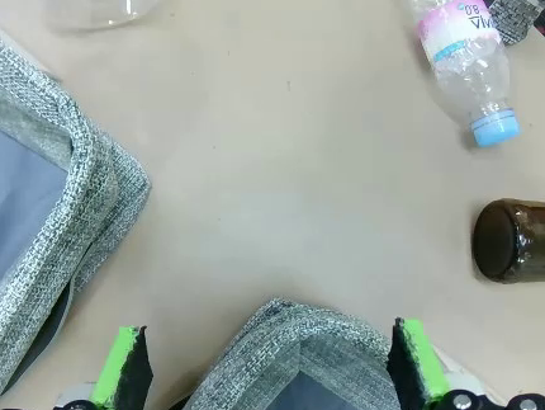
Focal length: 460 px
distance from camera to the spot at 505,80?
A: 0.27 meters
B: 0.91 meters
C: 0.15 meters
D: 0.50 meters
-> A
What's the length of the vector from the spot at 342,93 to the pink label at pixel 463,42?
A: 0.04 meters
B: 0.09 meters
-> B
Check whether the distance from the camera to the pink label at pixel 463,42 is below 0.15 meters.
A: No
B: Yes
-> A
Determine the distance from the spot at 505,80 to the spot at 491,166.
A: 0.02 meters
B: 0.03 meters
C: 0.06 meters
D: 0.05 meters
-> C
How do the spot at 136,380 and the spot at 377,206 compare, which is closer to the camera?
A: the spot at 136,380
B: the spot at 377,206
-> A
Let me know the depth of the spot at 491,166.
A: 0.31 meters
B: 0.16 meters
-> A
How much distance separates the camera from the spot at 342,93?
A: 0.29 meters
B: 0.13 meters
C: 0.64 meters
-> A
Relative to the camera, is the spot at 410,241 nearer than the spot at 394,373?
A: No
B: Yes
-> A
